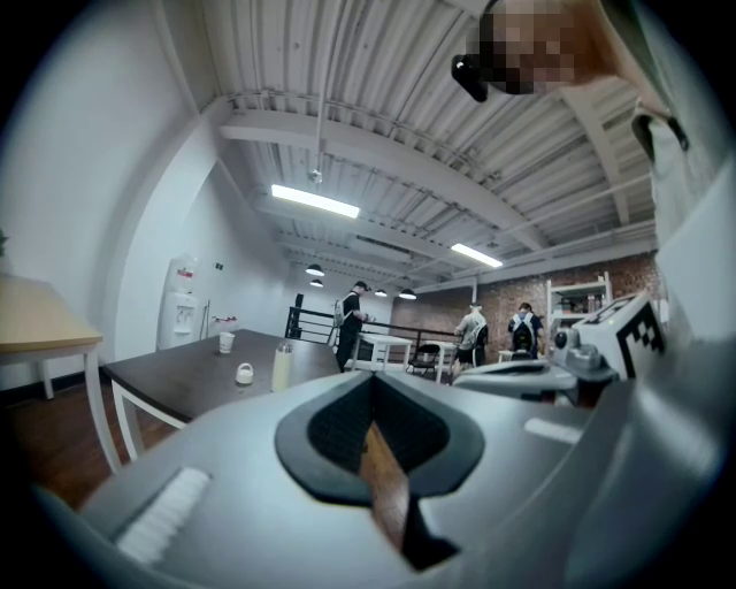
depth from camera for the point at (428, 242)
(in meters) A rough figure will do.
approximately 3.67 m

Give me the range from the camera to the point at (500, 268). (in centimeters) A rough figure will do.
approximately 346 cm

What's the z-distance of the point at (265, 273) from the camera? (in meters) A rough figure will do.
approximately 4.24 m

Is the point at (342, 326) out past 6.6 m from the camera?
no

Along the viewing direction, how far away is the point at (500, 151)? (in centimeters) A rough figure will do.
approximately 129 cm

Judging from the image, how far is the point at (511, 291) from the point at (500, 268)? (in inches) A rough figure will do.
approximately 24 in

